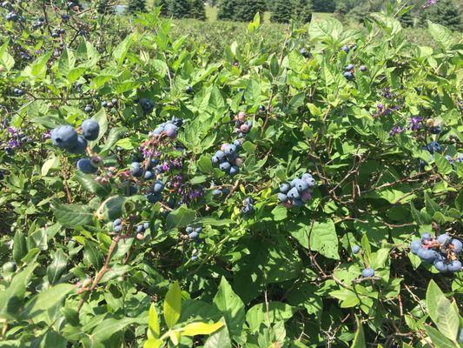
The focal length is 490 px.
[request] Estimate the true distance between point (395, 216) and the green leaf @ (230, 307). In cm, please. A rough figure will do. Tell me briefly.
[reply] Point (395, 216) and the green leaf @ (230, 307) are 23 centimeters apart.
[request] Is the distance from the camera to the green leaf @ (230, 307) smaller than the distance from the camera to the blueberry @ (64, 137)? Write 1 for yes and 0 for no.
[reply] 0
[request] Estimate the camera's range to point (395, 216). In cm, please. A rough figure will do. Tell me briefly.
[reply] Seen from the camera, point (395, 216) lies at a depth of 53 centimeters.
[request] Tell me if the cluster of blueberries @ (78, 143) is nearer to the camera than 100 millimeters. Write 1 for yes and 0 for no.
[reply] 0
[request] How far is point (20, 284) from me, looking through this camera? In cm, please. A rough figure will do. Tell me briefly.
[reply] The range from the camera to point (20, 284) is 27 centimeters.
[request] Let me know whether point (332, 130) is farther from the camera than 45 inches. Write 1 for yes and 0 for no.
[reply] 0
